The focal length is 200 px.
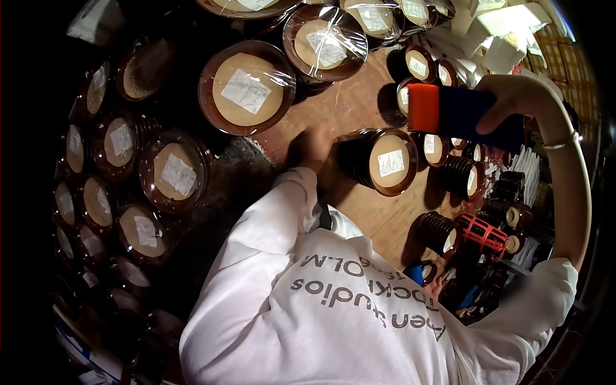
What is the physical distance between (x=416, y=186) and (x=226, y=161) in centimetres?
66.6

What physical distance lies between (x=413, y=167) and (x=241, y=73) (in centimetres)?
40.6

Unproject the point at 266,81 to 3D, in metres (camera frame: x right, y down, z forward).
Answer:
(-0.083, -0.183, 0.275)

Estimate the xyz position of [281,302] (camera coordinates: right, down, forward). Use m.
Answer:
(-0.036, 0.110, 0.176)

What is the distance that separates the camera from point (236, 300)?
6.42 inches

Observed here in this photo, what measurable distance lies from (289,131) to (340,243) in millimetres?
350

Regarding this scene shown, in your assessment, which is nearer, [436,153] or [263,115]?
[263,115]

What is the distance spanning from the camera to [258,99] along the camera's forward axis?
0.929 feet

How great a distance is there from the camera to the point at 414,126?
198mm

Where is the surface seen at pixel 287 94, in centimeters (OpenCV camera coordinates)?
(-4.7, -15.6, 27.8)

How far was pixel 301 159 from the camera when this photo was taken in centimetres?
47.5

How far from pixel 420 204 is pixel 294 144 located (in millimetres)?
563

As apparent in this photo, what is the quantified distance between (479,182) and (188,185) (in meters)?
0.892

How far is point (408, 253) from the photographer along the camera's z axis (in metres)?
0.786

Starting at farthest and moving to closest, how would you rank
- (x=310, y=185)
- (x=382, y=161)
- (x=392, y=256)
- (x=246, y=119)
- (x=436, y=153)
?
1. (x=392, y=256)
2. (x=436, y=153)
3. (x=382, y=161)
4. (x=310, y=185)
5. (x=246, y=119)

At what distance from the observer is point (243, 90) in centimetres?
26.3

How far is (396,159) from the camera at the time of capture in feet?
1.422

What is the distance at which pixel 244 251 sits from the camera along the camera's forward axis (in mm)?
194

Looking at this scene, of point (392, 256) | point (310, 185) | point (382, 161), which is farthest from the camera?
point (392, 256)

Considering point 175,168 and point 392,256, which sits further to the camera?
point 392,256

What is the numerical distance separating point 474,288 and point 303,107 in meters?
1.396

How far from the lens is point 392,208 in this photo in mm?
686

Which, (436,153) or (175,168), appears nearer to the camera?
(175,168)
